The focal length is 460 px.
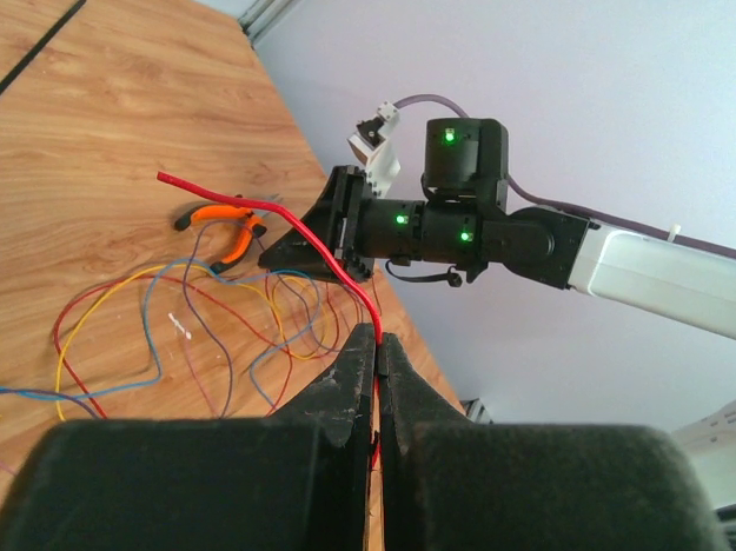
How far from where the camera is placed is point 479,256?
39.2 cm

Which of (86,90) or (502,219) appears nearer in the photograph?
(502,219)

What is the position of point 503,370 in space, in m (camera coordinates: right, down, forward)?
(0.222, 0.155, 0.746)

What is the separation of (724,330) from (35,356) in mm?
464

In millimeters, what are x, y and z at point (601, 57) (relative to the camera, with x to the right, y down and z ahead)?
(307, -287, 596)

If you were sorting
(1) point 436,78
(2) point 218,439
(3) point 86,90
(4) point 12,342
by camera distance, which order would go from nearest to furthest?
(2) point 218,439 → (4) point 12,342 → (3) point 86,90 → (1) point 436,78

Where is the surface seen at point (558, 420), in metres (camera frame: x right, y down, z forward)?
(0.308, 0.235, 0.729)

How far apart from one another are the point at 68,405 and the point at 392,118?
35.6cm

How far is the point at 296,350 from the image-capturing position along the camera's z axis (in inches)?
18.33

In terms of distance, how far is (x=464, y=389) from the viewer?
781mm

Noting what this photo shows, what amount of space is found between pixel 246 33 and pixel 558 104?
0.514m

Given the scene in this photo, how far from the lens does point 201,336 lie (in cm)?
38.3

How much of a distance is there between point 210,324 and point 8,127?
8.00 inches

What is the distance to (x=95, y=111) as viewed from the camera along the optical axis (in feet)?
1.331

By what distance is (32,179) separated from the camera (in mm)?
330

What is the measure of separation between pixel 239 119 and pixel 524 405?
1.999 ft

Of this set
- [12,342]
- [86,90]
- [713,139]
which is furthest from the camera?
[713,139]

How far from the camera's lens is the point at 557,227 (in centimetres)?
35.8

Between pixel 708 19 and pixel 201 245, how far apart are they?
0.637 m

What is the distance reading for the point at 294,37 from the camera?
0.759 metres

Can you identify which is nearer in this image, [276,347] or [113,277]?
[113,277]

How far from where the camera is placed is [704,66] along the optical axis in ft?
1.812

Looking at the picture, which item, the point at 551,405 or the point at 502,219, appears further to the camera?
the point at 551,405
